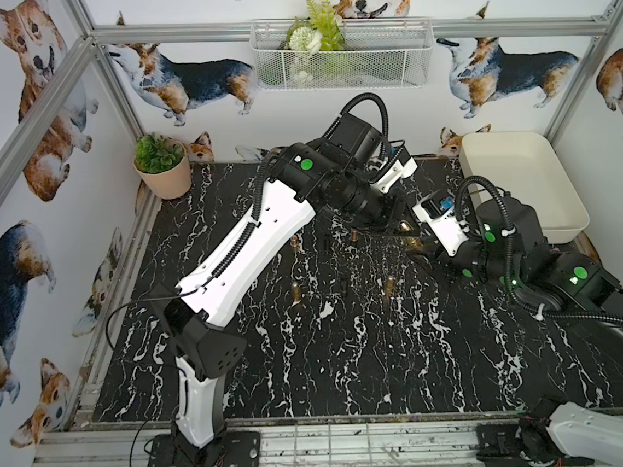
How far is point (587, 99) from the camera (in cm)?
106.7
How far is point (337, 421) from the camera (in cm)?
80.7
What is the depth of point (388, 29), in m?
0.928
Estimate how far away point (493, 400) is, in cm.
81.7
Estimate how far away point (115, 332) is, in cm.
92.4
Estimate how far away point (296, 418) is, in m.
0.798
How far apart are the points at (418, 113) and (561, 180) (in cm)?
42.6
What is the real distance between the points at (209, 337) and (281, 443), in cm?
44.7
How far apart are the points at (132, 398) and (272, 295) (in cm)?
34.4
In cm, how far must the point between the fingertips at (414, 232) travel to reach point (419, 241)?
1.9
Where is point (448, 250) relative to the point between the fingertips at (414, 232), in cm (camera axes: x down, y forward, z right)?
2.0, -7.9, 3.3
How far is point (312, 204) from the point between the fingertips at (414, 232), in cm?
24.2
